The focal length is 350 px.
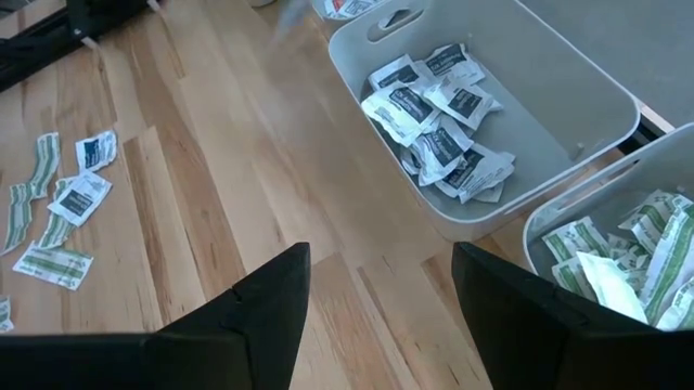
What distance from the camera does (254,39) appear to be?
429mm

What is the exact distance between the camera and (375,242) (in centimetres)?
29.6

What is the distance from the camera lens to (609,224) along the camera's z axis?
235mm

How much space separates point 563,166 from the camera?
279 millimetres

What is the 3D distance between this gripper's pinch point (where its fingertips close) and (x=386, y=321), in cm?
18.0

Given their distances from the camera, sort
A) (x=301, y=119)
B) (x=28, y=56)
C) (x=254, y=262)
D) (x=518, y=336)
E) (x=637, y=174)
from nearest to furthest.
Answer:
(x=518, y=336) → (x=637, y=174) → (x=254, y=262) → (x=301, y=119) → (x=28, y=56)

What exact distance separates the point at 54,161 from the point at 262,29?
0.985 ft

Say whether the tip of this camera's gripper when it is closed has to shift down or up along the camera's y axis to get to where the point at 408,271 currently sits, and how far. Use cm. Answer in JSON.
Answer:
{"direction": "down", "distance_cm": 4.3}

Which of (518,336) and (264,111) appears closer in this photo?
(518,336)

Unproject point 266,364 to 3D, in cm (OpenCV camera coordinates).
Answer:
(-1.7, 3.3, 6.8)

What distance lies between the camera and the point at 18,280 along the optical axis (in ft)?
1.200

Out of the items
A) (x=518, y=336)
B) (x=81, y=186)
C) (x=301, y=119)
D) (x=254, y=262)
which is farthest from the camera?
(x=81, y=186)

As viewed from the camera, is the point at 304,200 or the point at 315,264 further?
the point at 304,200

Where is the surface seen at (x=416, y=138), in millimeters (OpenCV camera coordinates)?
(52, -46, 288)

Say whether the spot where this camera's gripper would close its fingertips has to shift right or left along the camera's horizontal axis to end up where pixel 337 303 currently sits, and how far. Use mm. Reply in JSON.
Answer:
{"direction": "left", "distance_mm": 23}

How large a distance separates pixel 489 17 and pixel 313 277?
0.264 metres

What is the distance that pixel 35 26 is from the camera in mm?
513

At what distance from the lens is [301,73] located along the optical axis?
39.0 cm

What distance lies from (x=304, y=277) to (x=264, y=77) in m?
0.356

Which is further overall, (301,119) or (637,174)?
(301,119)

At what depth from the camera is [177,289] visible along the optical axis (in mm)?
321

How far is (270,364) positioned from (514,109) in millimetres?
303

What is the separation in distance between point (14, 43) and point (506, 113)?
2.111 feet

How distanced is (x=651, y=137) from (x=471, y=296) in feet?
0.866

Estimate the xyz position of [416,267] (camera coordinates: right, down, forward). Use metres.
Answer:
(0.051, 0.058, 0.281)

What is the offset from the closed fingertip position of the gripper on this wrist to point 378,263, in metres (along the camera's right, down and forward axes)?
(0.011, 0.038, 0.179)

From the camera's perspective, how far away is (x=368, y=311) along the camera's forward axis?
0.276 m
